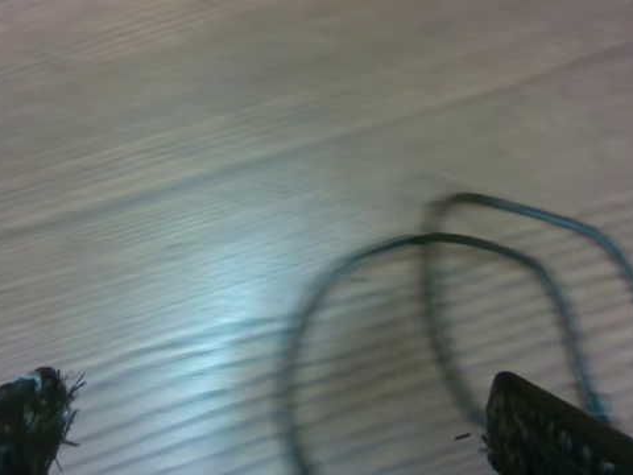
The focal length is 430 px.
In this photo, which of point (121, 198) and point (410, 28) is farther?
point (410, 28)

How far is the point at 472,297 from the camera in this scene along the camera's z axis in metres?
0.23

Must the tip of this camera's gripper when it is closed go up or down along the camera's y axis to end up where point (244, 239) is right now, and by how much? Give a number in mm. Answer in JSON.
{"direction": "up", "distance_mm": 33}

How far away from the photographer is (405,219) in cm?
23.8

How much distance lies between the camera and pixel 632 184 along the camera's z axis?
0.24 m

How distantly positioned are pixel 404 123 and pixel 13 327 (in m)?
0.25

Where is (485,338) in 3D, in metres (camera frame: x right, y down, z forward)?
(0.087, 0.052, 0.228)

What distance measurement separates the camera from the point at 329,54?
25.5 centimetres

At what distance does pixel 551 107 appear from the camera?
250 mm

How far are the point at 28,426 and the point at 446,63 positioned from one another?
260 millimetres

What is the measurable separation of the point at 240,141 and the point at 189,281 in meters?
0.09

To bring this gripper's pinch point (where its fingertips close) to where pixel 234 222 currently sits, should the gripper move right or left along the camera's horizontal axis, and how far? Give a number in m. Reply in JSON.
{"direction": "left", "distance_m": 0.039}

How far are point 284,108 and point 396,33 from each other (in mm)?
81

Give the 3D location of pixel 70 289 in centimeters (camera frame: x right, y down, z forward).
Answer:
(-13.7, 2.9, 22.8)

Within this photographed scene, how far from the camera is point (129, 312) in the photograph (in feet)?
0.74

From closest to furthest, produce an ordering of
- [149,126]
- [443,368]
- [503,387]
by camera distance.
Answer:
[503,387] → [443,368] → [149,126]

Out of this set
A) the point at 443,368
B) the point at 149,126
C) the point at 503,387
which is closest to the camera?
the point at 503,387

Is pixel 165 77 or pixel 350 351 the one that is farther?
pixel 165 77

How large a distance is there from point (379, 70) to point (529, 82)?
0.09m

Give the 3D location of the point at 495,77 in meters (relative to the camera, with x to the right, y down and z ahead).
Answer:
(0.102, -0.092, 0.253)

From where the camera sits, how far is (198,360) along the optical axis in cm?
22.2

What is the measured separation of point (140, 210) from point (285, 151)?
8.9 cm

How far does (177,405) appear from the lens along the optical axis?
8.59 inches

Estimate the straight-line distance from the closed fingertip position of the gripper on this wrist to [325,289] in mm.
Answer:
136

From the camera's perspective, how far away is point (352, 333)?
0.23m

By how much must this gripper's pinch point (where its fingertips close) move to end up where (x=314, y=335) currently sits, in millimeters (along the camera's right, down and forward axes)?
(6, 17, 131)

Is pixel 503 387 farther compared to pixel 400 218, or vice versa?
pixel 400 218
